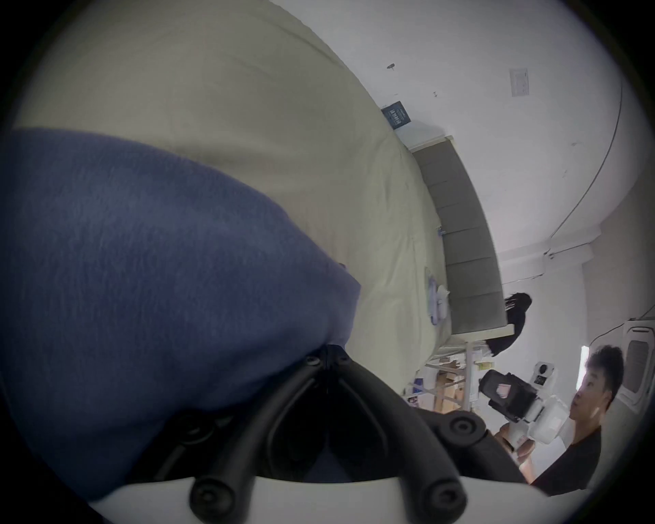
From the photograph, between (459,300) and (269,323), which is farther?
(459,300)

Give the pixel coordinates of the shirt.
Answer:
(142, 265)

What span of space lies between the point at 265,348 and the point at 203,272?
46 mm

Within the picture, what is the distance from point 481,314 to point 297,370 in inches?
38.60

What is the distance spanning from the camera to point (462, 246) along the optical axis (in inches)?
32.26

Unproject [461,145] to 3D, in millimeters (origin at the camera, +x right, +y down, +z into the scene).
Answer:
(987, -868, 1033)

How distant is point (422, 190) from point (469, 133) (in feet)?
2.65

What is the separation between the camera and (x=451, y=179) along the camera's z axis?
88.2 cm

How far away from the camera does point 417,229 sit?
18.63 inches

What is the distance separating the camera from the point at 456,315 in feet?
2.53

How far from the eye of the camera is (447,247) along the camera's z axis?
862 mm

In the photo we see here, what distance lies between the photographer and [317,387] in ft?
0.26

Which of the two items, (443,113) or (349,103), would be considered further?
(443,113)

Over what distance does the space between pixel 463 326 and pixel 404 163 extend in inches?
30.13

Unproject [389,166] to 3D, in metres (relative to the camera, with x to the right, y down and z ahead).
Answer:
(0.138, -0.214, 0.383)

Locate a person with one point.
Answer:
(582,443)

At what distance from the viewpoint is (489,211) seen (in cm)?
101.5

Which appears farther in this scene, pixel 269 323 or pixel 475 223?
pixel 475 223

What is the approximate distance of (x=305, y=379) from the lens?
7.7 centimetres
